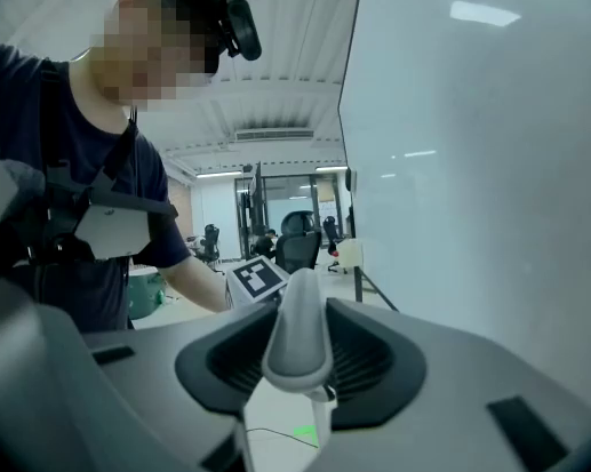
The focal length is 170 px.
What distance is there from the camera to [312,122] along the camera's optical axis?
2825 millimetres

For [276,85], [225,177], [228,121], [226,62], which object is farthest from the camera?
[225,177]

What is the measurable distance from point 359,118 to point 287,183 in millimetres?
4190

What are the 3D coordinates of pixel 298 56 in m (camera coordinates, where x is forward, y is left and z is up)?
(1.307, -0.021, 1.967)

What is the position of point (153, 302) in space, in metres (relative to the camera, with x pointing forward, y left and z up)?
(2.137, 2.099, -1.047)

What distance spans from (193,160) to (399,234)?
4.678 metres

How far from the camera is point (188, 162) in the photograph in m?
3.713

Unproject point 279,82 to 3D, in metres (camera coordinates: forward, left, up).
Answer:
(1.679, 0.222, 1.924)

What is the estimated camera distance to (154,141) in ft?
8.234

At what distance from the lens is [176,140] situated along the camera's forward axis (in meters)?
2.683

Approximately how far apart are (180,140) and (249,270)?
12.534 ft

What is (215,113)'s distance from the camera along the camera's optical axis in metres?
2.191

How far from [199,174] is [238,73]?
3.077 meters

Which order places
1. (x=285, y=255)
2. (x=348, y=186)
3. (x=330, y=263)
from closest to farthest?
(x=348, y=186), (x=285, y=255), (x=330, y=263)

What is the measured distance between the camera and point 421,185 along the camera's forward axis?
26.4 centimetres

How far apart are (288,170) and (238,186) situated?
147.0 centimetres

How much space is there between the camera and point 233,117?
237.5 cm

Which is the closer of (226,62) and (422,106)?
(422,106)

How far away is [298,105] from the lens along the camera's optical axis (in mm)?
2275

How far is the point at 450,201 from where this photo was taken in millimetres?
196

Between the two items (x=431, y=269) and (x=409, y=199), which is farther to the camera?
(x=409, y=199)

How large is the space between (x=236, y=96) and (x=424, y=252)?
8.140 feet

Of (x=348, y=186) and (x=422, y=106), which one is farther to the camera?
(x=348, y=186)
